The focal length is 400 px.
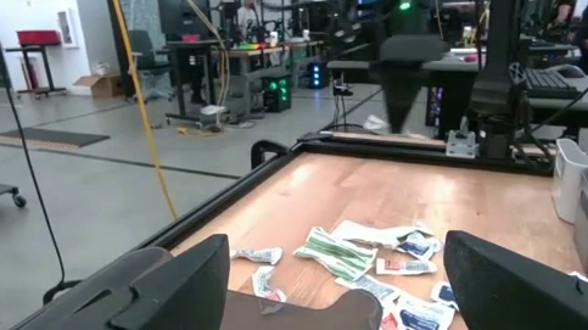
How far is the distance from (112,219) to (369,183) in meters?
2.11

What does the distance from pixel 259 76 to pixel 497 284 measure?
467.8cm

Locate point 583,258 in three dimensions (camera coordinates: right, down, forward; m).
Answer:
(0.299, 0.097, 0.397)

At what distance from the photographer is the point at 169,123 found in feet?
15.18

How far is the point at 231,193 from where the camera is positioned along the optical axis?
1.909 feet

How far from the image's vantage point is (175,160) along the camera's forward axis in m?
3.37

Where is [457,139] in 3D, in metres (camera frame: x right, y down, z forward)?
(0.322, -0.050, 0.774)

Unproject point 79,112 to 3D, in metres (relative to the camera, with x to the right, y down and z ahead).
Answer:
(-2.666, -0.650, 4.926)

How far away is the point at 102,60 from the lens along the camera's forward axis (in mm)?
5239

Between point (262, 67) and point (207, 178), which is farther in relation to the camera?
point (262, 67)

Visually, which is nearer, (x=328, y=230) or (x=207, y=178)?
(x=328, y=230)

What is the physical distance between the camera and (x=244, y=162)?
3.29 m

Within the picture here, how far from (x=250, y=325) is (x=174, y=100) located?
515.2 centimetres

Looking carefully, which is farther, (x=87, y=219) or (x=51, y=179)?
(x=51, y=179)

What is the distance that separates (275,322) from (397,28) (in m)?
0.31

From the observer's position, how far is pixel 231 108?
4.64 m

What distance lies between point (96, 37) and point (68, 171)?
2687mm

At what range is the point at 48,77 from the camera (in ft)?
17.05

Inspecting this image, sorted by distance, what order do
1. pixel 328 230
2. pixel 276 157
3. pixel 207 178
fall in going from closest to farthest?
pixel 328 230 < pixel 276 157 < pixel 207 178

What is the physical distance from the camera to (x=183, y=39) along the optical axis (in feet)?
14.16

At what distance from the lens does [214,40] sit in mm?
4195

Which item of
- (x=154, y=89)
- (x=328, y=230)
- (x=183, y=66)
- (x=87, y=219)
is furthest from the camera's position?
(x=154, y=89)

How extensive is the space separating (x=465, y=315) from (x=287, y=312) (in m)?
0.27
